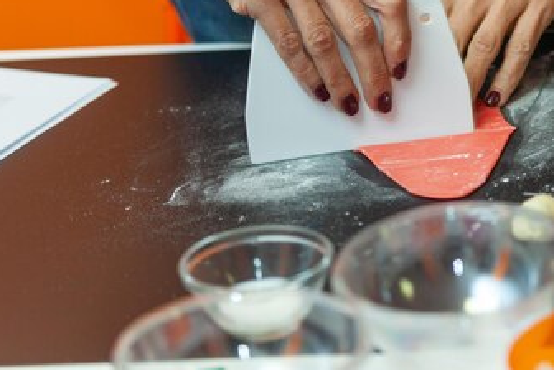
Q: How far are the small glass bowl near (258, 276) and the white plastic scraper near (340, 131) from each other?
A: About 9.2 in
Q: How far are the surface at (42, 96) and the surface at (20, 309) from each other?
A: About 14.3 in
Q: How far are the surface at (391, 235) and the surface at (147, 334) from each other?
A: About 5.5 in
